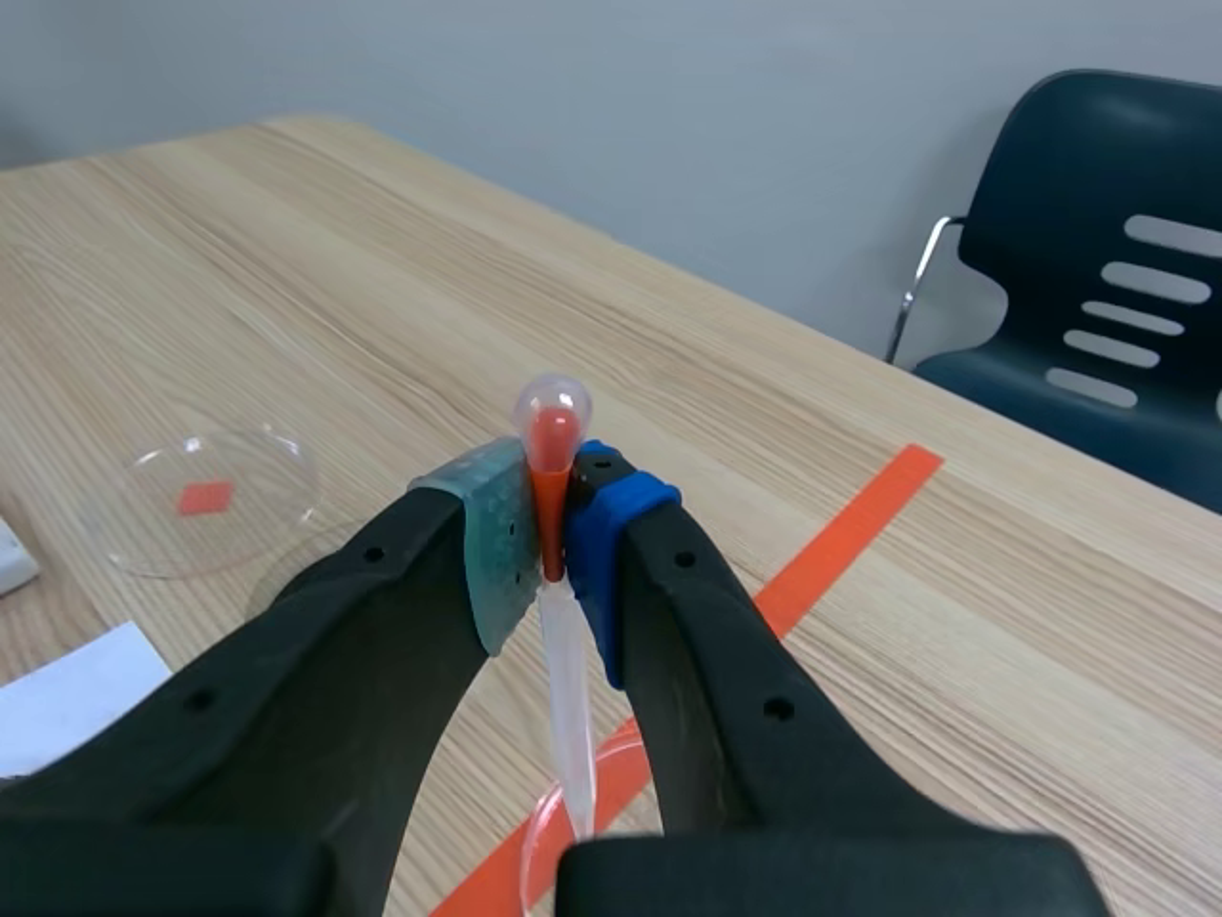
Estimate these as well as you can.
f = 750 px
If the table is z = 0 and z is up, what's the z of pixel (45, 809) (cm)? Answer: 18.6cm
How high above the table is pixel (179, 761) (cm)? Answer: 18.4cm
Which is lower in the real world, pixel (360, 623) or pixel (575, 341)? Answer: pixel (575, 341)
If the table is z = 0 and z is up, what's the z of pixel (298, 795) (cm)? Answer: 17.3cm
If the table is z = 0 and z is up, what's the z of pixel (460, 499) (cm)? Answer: 17.3cm
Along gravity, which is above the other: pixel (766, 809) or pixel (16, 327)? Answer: pixel (766, 809)
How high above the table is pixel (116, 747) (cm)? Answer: 18.4cm
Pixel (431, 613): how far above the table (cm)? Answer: 16.8cm
